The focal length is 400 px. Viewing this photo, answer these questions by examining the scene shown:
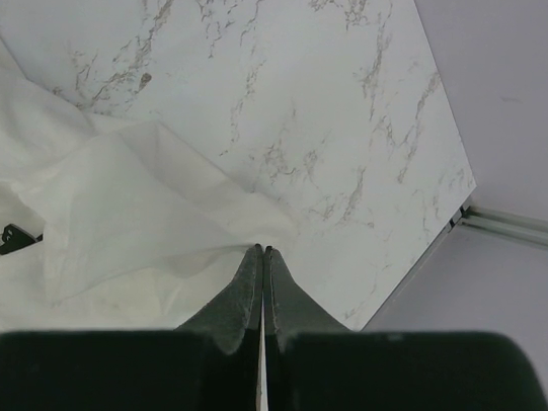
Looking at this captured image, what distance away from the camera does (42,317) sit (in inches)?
10.60

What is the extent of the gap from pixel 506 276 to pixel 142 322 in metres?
0.496

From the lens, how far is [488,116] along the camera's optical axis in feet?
1.660

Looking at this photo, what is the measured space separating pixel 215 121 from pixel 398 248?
1.031ft

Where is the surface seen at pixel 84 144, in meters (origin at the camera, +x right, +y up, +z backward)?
(-0.132, 0.043, -0.273)

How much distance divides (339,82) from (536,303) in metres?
0.382

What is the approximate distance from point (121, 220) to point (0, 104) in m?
0.104

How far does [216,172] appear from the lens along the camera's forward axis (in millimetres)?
361

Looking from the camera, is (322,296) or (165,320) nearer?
(165,320)

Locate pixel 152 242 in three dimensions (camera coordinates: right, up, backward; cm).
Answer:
(-9.2, -2.8, -29.7)

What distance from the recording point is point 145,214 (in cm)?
29.4

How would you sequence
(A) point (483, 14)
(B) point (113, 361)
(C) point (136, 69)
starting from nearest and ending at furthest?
(B) point (113, 361), (C) point (136, 69), (A) point (483, 14)

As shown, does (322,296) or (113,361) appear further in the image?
(322,296)

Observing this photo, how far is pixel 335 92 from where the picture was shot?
1.398ft

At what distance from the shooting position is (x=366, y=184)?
479 mm

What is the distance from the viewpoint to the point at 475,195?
627 mm

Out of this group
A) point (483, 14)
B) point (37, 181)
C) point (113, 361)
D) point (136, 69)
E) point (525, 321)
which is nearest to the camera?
point (113, 361)

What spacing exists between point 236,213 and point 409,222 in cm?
27.7

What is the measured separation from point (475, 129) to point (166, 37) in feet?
1.381

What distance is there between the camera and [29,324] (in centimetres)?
26.6

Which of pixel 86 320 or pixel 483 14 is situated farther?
pixel 483 14

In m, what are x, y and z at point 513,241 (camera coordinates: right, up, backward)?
(0.357, -0.054, -0.591)

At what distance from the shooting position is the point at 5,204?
26.7 cm
